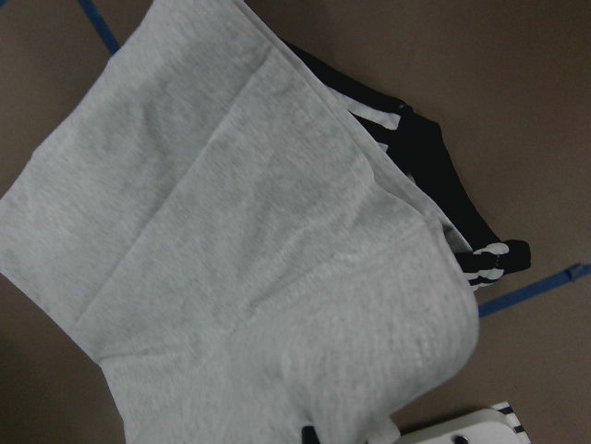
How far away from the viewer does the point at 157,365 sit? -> 364 mm
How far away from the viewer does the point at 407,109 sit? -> 293 mm
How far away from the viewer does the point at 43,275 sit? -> 372 mm
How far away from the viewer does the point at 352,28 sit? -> 287 mm
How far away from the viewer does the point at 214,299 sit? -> 334 mm
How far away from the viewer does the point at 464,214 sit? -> 304 mm
